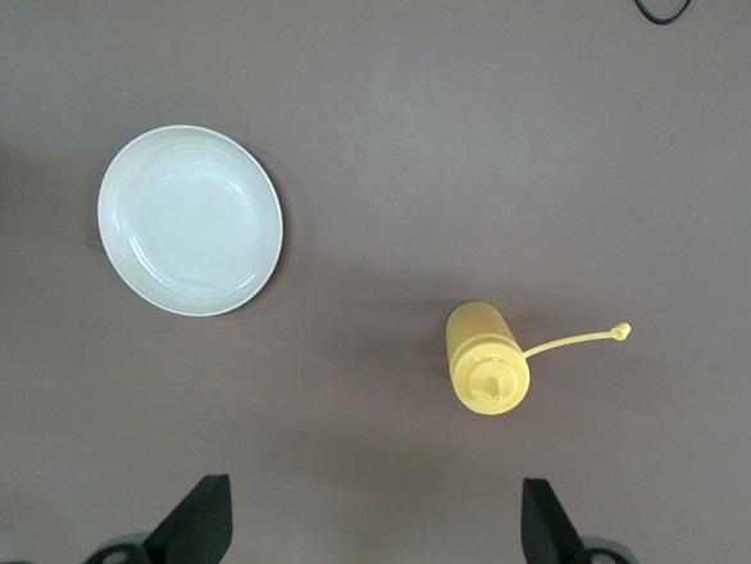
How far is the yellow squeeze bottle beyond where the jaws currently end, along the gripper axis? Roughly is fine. around 9 inches
